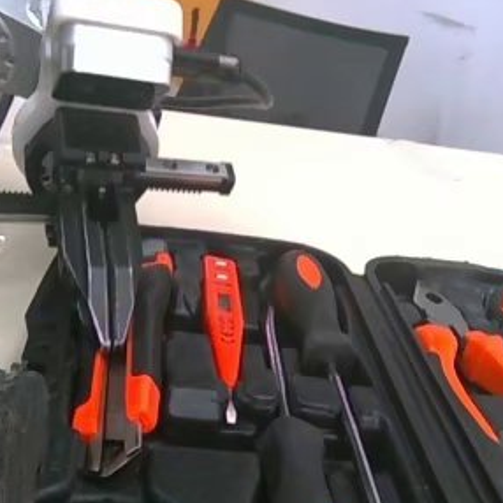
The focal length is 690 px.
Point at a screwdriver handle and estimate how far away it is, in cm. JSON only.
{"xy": [303, 289], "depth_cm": 33.0}
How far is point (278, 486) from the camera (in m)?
0.22
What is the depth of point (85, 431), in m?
0.23
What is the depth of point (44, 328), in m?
0.27
